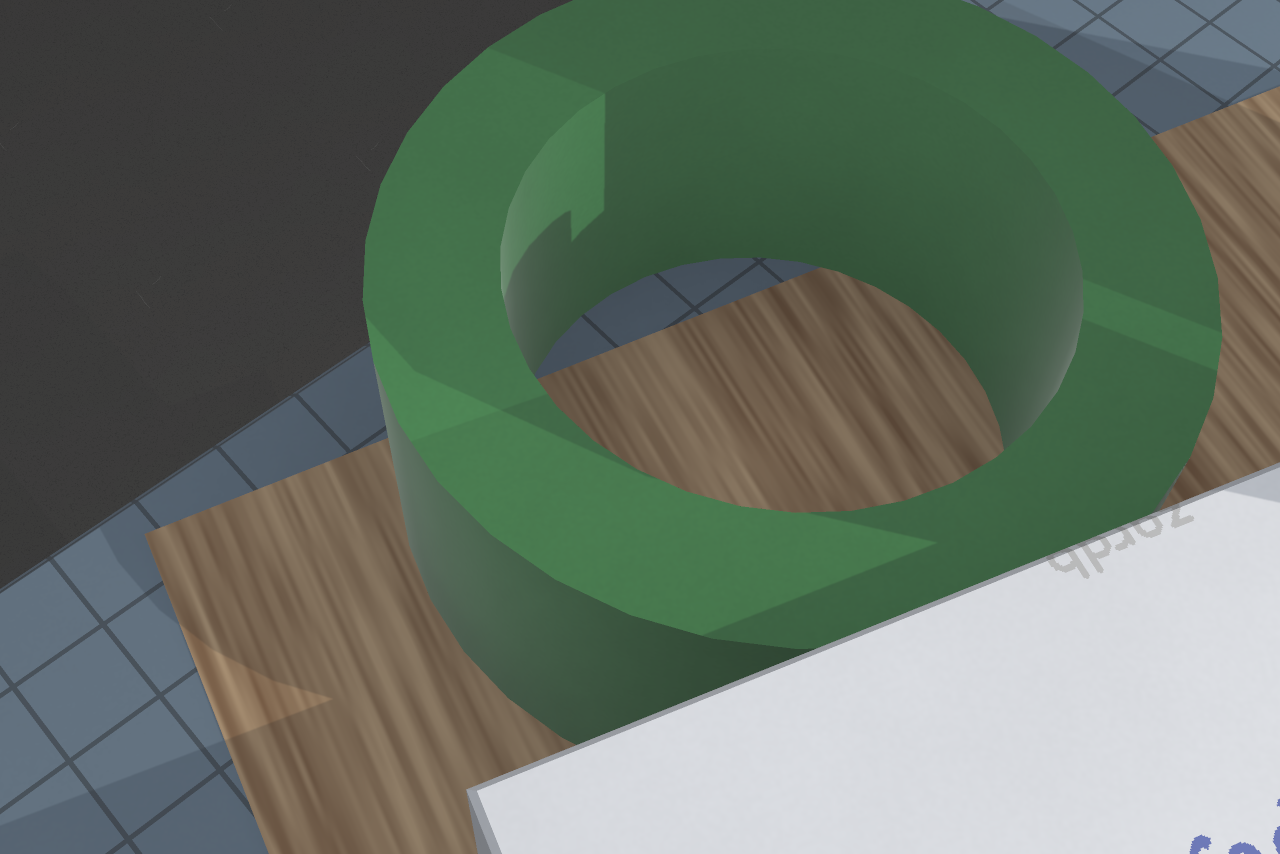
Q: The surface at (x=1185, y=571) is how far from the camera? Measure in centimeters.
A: 16.8 cm
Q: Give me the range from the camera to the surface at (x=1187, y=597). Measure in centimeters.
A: 16.6 cm
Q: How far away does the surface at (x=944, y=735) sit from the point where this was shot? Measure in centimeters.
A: 15.8 cm
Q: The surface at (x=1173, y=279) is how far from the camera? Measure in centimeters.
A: 21.9 cm
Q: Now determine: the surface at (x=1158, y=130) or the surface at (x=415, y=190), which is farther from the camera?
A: The surface at (x=1158, y=130)
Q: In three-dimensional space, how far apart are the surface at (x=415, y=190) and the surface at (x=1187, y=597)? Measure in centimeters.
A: 11.3 cm
